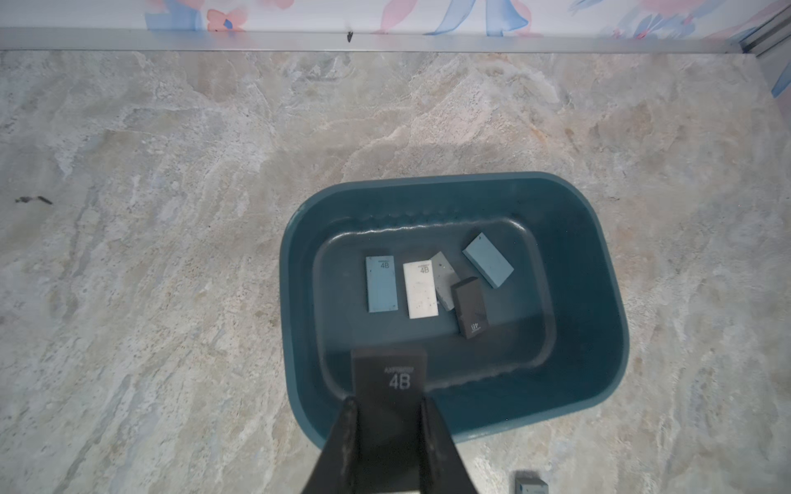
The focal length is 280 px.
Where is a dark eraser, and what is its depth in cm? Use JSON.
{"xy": [471, 312], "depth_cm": 23.6}
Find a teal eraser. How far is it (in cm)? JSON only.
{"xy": [487, 259], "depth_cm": 25.6}
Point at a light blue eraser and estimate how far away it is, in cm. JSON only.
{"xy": [381, 284], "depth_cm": 23.3}
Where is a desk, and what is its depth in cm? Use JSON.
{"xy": [170, 213], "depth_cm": 22.7}
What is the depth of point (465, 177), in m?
0.208
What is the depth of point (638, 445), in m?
0.261
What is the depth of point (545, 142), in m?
0.312
